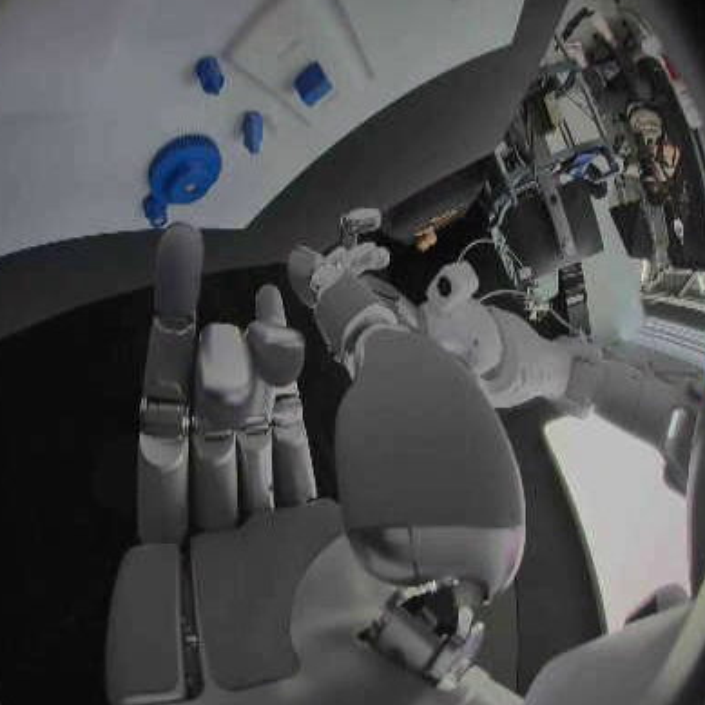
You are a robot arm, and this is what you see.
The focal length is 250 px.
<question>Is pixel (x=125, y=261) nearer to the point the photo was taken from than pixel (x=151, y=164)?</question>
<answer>Nope</answer>
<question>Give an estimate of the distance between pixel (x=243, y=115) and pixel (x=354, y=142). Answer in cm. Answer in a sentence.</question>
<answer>A string stretched from pixel (x=243, y=115) to pixel (x=354, y=142) would measure 16.1 centimetres.</answer>
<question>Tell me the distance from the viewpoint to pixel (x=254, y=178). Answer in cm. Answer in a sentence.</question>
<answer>From the look of it, pixel (x=254, y=178) is 22.9 centimetres from the camera.</answer>
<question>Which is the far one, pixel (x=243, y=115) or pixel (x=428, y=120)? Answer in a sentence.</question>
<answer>Seen from the camera, of pixel (x=243, y=115) and pixel (x=428, y=120) the further one is pixel (x=428, y=120).</answer>
